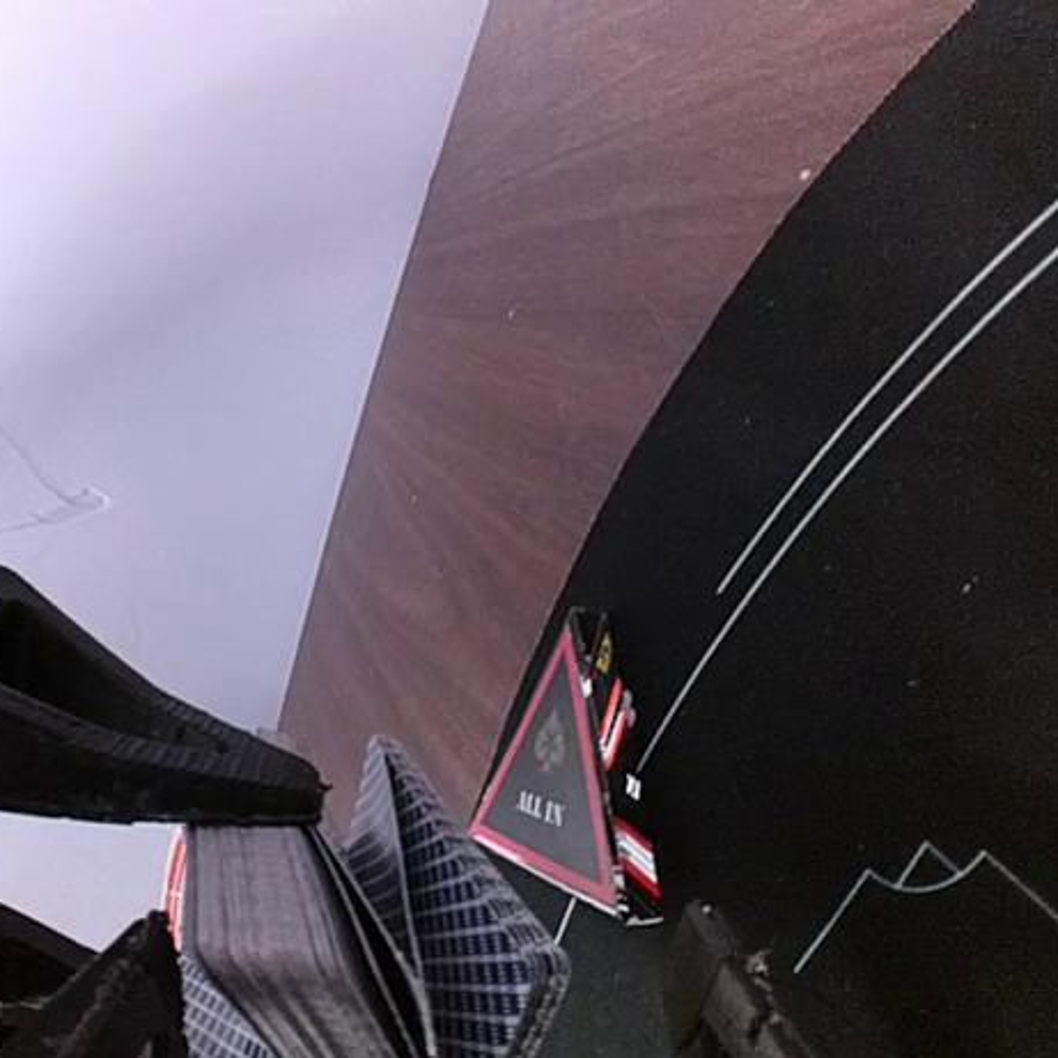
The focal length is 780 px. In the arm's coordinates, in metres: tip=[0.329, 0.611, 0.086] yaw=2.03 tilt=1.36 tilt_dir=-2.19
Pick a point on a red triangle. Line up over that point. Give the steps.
Red triangle: pixel (597, 889)
Going straight down, the gripper lands at: (429, 961)
Gap right in the image ≈ -0.026 m (measured parallel to the ground, though from here the point appears right of the landing spot)
Gap up in the image ≈ 0.017 m
Image right, in the arm's axes = (cos(yaw), sin(yaw)) = (cos(2.03), sin(2.03)) = (-0.443, 0.896)
Image up, in the arm's axes = (-sin(yaw), cos(yaw)) = (-0.896, -0.443)
Move = gap right × image right + gap up × image up = -0.026 × (-0.443, 0.896) + 0.017 × (-0.896, -0.443) = (-0.004, -0.031) m
Target = tip + move = (0.329, 0.611) + (-0.004, -0.031) = (0.325, 0.580) m
Length of the move = √((-0.004)² + (-0.031)²) = 0.031 m
Lined up already (within 0.02 m)? 0.031 ≥ 0.02, so no
